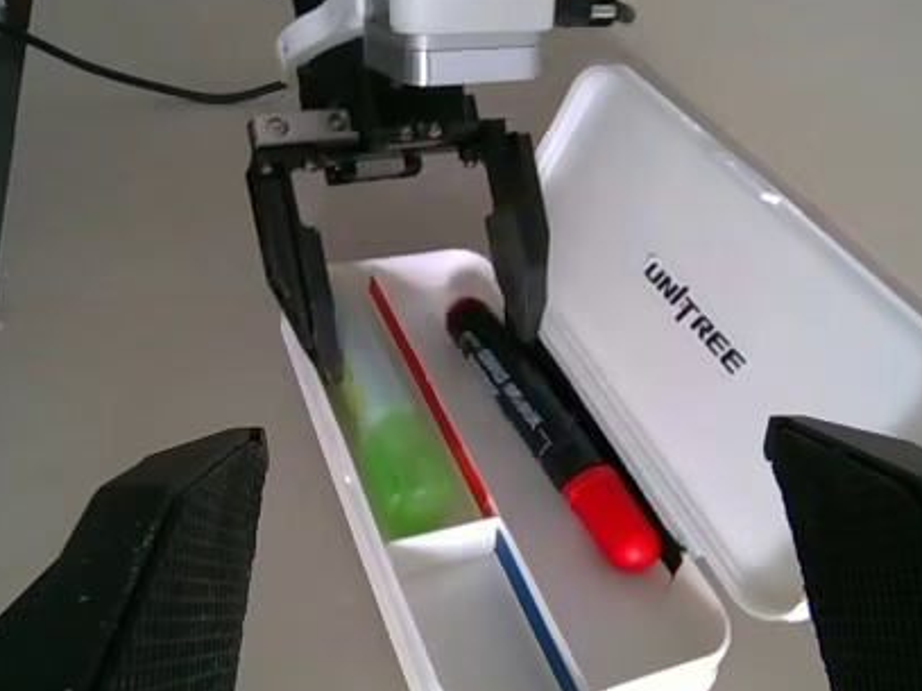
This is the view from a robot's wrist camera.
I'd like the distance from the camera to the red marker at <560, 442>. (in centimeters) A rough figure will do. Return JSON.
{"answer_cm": 29}
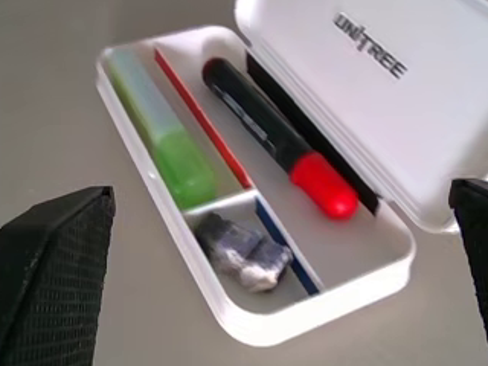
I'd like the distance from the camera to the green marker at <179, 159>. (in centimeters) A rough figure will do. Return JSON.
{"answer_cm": 28}
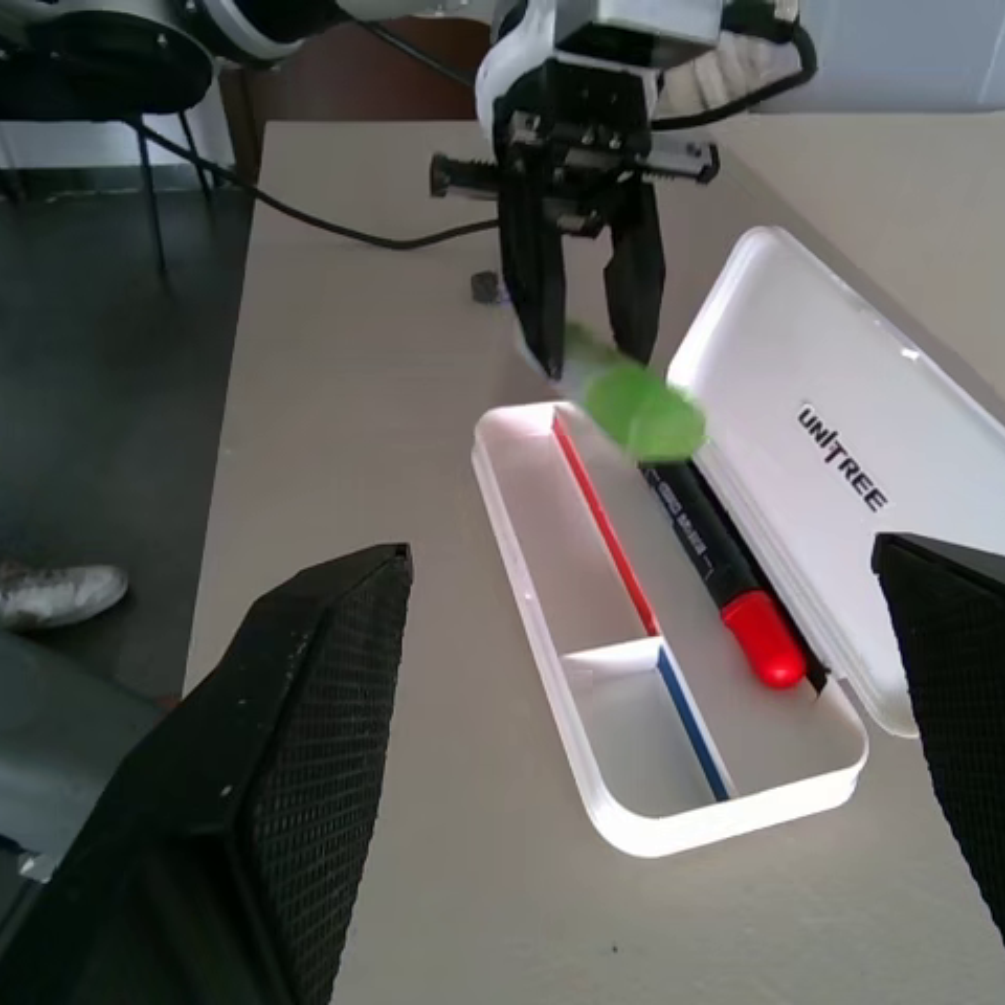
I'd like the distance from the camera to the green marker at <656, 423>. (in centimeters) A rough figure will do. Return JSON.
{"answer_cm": 27}
